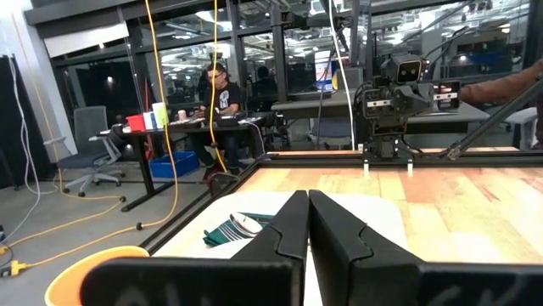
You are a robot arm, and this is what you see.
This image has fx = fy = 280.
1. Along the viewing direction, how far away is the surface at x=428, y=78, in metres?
0.637 m.
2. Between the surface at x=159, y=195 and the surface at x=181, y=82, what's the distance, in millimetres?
1706 mm.
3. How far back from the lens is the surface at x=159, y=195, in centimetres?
318.2 cm.
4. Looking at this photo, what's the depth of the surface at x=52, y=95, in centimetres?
404.0 cm.
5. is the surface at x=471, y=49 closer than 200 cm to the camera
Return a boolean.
False
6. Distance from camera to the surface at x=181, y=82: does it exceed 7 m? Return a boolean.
False
